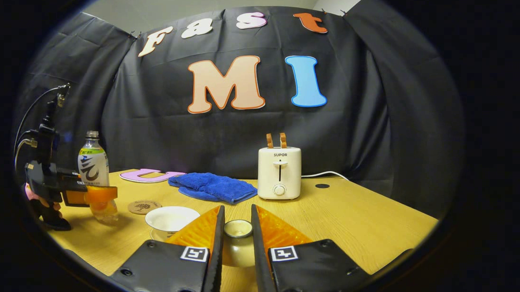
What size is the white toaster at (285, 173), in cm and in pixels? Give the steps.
Physical span ~ 13.0 cm
Endpoints: (258, 173), (301, 173)
Span in pixels = 301 - 258 = 43 px
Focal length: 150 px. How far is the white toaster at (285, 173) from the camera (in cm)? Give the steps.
Depth = focal length * physical span / span in pixels = 150 * 13.0 / 43 = 45.3 cm
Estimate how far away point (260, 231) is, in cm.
9.3
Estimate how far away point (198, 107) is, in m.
0.752
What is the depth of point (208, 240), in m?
0.081
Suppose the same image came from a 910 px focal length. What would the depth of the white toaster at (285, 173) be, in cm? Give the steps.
Depth = focal length * physical span / span in pixels = 910 * 13.0 / 43 = 275.1 cm
